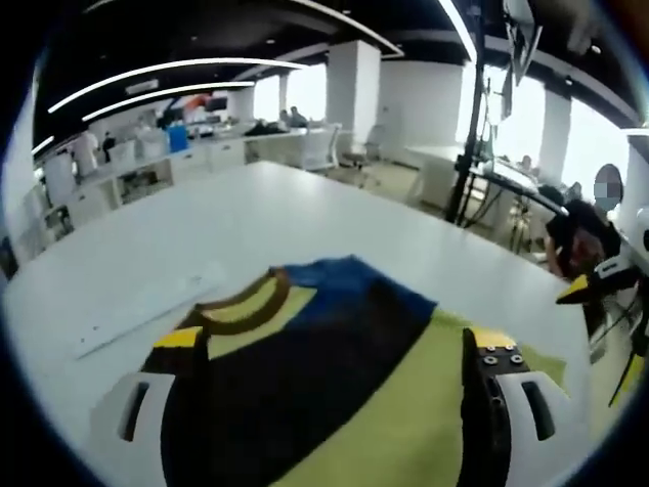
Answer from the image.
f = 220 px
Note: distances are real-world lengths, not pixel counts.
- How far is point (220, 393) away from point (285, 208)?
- 391 mm.
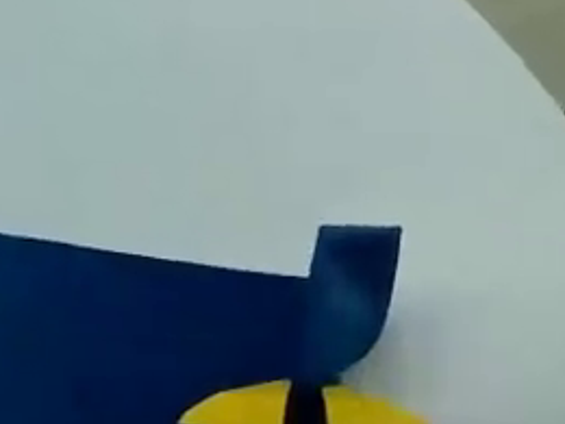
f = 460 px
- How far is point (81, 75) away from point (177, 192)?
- 147 mm.
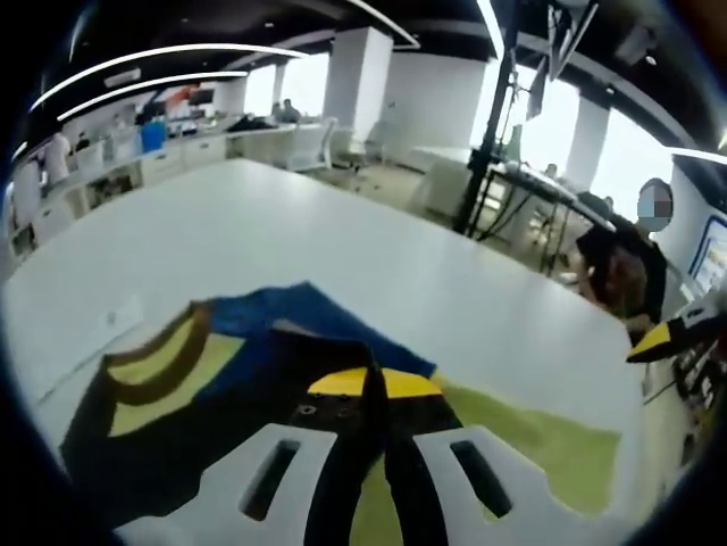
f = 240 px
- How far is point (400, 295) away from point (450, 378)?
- 102 mm.
